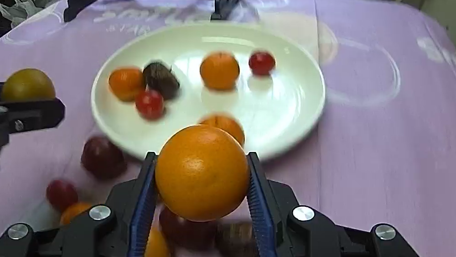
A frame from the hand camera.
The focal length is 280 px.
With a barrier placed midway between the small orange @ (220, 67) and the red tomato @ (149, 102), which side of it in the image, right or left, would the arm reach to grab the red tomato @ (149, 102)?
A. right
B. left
B.
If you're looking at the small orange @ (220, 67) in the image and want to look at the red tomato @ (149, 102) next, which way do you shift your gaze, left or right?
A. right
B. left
B.
